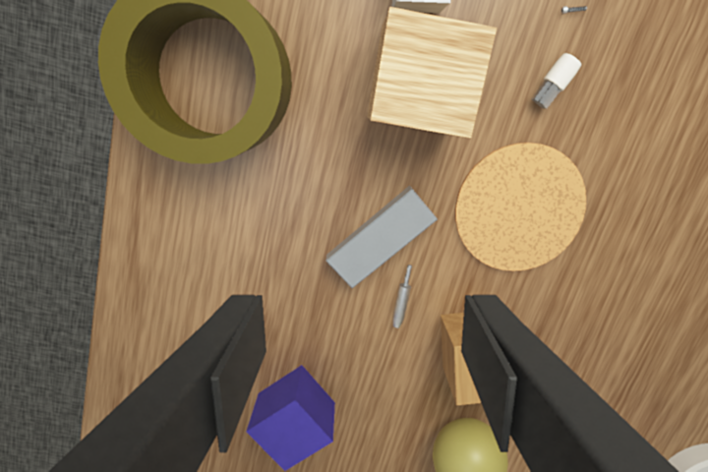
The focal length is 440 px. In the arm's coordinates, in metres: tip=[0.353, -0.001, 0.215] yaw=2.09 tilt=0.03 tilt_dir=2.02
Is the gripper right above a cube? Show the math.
Cube: at (430, 72)
Spot straight below the gripper: (355, 193)
Gap right in the picture ≈ 0.042 m
Gap up in the picture ≈ 0.082 m
Picture right, in the arm's axes = (cos(yaw), sin(yaw)) = (cos(2.09), sin(2.09)) = (-0.496, 0.868)
Picture up, in the arm's axes = (-sin(yaw), cos(yaw)) = (-0.868, -0.496)
Move = gap right * picture right + gap up * picture up = 0.042 * (-0.496, 0.868) + 0.082 * (-0.868, -0.496) = (-0.092, -0.004) m
Goal = tip + move = (0.353, -0.001) + (-0.092, -0.004) = (0.261, -0.005) m
Distance to move = sqrt((-0.092)^2 + (-0.004)^2) = 0.092 m
Lined up (within 0.02 m)? 0.092 >= 0.02, so no
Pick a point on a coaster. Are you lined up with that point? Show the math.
Coaster: at (520, 206)
Spot straight below the gripper: (355, 193)
Gap right in the picture ≈ 0.127 m
Gap up in the picture ≈ -0.010 m
Picture right, in the arm's axes = (cos(yaw), sin(yaw)) = (cos(2.09), sin(2.09)) = (-0.496, 0.868)
Picture up, in the arm's axes = (-sin(yaw), cos(yaw)) = (-0.868, -0.496)
Move = gap right * picture right + gap up * picture up = 0.127 * (-0.496, 0.868) + (-0.010) * (-0.868, -0.496) = (-0.054, 0.115) m
Goal = tip + move = (0.353, -0.001) + (-0.054, 0.115) = (0.299, 0.114) m
Distance to move = sqrt((-0.054)^2 + 0.115^2) = 0.127 m
Lined up (within 0.02 m)? 0.127 >= 0.02, so no
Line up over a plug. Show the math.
Plug: at (402, 300)
Spot straight below the gripper: (355, 193)
Gap right in the picture ≈ 0.037 m
Gap up in the picture ≈ -0.084 m
Picture right, in the arm's axes = (cos(yaw), sin(yaw)) = (cos(2.09), sin(2.09)) = (-0.496, 0.868)
Picture up, in the arm's axes = (-sin(yaw), cos(yaw)) = (-0.868, -0.496)
Move = gap right * picture right + gap up * picture up = 0.037 * (-0.496, 0.868) + (-0.084) * (-0.868, -0.496) = (0.055, 0.074) m
Goal = tip + move = (0.353, -0.001) + (0.055, 0.074) = (0.408, 0.073) m
Distance to move = sqrt(0.055^2 + 0.074^2) = 0.092 m
Lined up before the move (within 0.02 m)? 0.092 >= 0.02, so no
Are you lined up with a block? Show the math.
Block: at (381, 237)
Spot straight below the gripper: (355, 193)
Gap right in the picture ≈ 0.018 m
Gap up in the picture ≈ -0.030 m
Picture right, in the arm's axes = (cos(yaw), sin(yaw)) = (cos(2.09), sin(2.09)) = (-0.496, 0.868)
Picture up, in the arm's axes = (-sin(yaw), cos(yaw)) = (-0.868, -0.496)
Move = gap right * picture right + gap up * picture up = 0.018 * (-0.496, 0.868) + (-0.030) * (-0.868, -0.496) = (0.017, 0.031) m
Goal = tip + move = (0.353, -0.001) + (0.017, 0.031) = (0.370, 0.030) m
Distance to move = sqrt(0.017^2 + 0.031^2) = 0.035 m
Lined up (within 0.02 m)? 0.035 >= 0.02, so no
